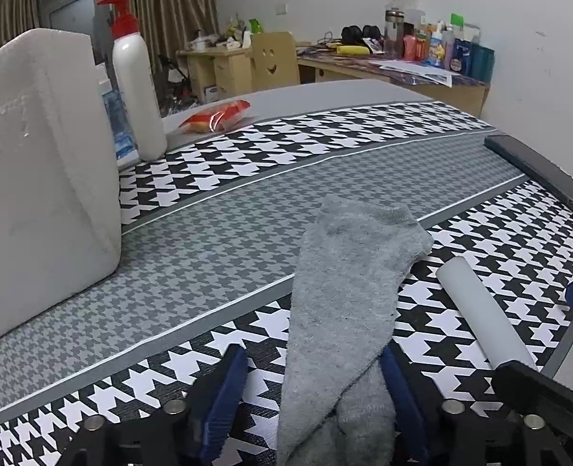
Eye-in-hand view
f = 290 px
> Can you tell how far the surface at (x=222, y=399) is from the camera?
The surface at (x=222, y=399) sits about 8.0 cm away.
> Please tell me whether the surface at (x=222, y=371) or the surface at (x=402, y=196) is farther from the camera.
Probably the surface at (x=402, y=196).
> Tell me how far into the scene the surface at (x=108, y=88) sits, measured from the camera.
The camera is 26.6 cm from the surface at (x=108, y=88).
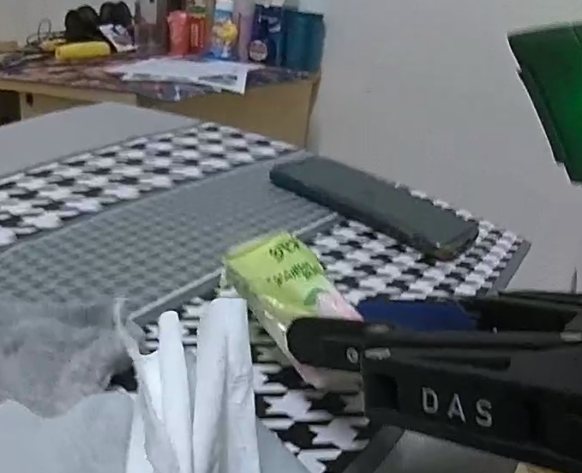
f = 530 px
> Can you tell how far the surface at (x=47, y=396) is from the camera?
The surface at (x=47, y=396) sits about 17.4 cm away.
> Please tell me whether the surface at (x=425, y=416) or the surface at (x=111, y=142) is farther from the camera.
Probably the surface at (x=111, y=142).
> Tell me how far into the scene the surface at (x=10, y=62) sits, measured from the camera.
The camera is 102.4 cm from the surface at (x=10, y=62).
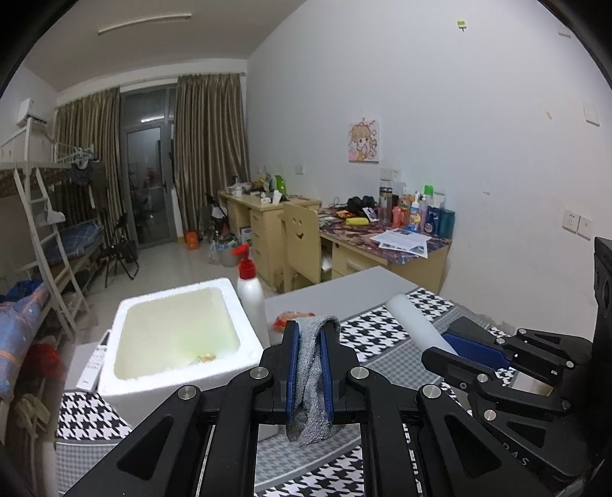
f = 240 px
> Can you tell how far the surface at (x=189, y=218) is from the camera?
The surface at (x=189, y=218) sits about 324.7 cm away.
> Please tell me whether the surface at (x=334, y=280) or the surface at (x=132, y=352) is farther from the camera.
Probably the surface at (x=334, y=280).
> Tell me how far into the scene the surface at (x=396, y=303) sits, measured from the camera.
The camera is 18.8 cm from the surface at (x=396, y=303).
